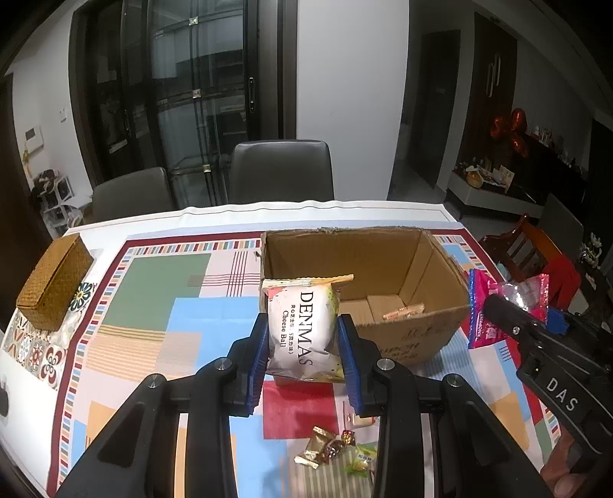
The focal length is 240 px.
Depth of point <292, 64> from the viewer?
88cm

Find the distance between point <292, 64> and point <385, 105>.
55cm

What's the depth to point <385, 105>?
103cm

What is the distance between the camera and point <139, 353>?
30cm

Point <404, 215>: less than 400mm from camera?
no

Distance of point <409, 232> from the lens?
31cm

